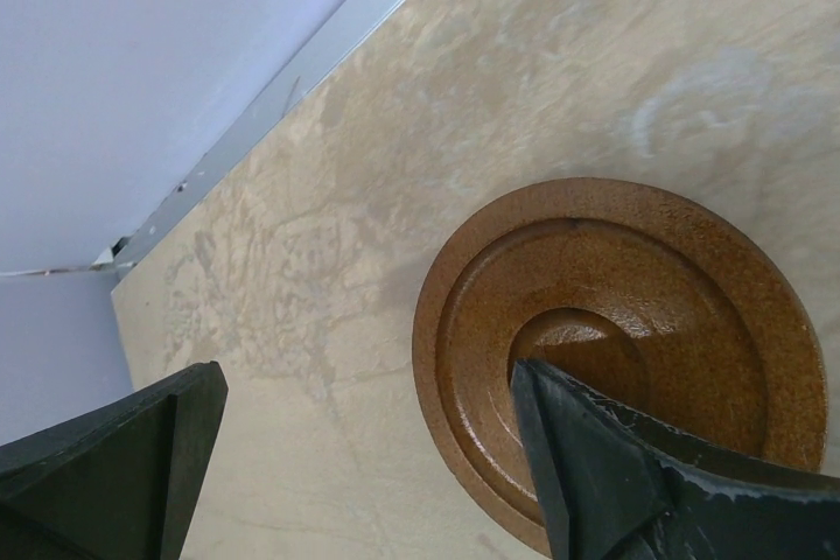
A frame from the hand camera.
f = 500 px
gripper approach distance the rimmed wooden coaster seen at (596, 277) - 0.9cm
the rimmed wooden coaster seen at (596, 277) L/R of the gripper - right
